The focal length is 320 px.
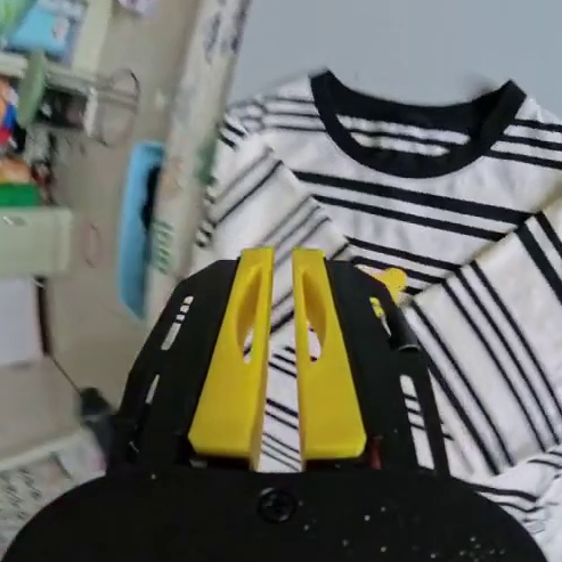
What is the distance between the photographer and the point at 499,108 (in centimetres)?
19.9

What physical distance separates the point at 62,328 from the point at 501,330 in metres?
2.502

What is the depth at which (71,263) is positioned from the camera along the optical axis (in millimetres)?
1710

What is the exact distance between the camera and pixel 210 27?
1.282 feet

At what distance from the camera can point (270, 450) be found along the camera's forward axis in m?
0.397

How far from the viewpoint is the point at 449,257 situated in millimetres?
252

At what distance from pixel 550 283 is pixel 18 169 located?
87.07 inches

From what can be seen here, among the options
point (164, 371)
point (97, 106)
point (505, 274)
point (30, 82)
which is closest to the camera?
point (164, 371)

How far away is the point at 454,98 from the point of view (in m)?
0.233

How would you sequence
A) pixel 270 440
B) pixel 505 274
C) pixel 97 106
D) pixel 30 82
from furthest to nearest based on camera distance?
pixel 97 106, pixel 30 82, pixel 270 440, pixel 505 274

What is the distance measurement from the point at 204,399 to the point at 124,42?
1.763 meters

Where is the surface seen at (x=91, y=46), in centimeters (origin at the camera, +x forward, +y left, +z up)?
(124.8, 101.2, 122.2)

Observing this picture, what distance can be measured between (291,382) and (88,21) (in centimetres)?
194.7

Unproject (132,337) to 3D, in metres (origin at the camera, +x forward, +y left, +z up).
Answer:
(1.439, 0.708, -0.277)

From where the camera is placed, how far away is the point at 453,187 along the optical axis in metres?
0.238

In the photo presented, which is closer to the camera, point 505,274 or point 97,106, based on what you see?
point 505,274

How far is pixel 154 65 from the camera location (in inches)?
42.62

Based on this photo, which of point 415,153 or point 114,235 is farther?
point 114,235

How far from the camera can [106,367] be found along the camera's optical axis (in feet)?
5.523

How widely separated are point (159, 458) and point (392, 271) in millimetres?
258

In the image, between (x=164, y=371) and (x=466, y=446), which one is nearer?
(x=164, y=371)

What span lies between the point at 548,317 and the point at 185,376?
0.292 meters

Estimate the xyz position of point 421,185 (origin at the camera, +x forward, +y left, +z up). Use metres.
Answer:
(0.253, -0.120, 0.081)
